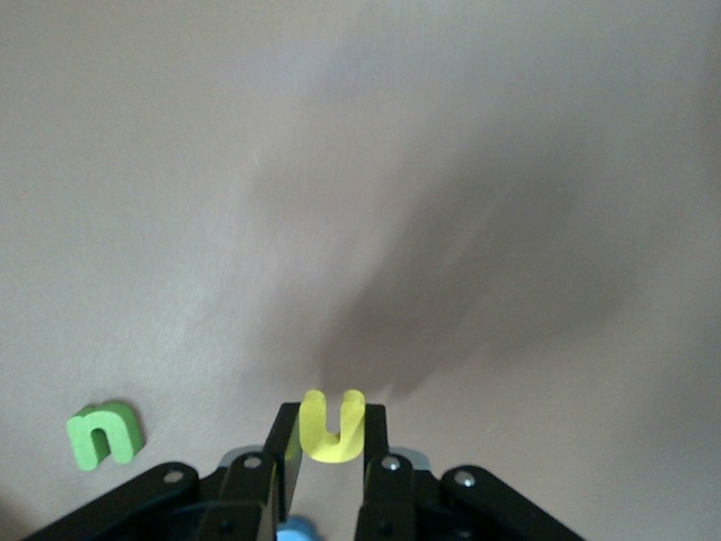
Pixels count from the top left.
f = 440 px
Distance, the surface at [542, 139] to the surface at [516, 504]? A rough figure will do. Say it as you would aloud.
One hundred forty millimetres.
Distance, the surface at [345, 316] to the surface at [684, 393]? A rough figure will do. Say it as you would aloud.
One hundred fifty-nine millimetres.
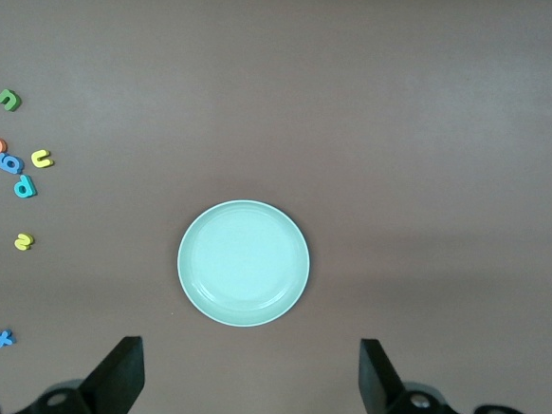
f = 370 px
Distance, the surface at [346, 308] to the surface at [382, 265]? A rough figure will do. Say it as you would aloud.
Ninety-one millimetres.
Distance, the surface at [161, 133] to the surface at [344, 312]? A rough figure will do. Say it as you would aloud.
Four hundred one millimetres.
